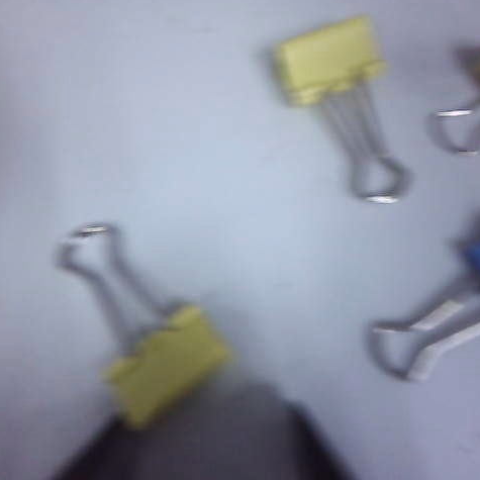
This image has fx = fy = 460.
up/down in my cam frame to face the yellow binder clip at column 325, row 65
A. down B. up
B
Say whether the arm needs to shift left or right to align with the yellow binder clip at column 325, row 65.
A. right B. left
A
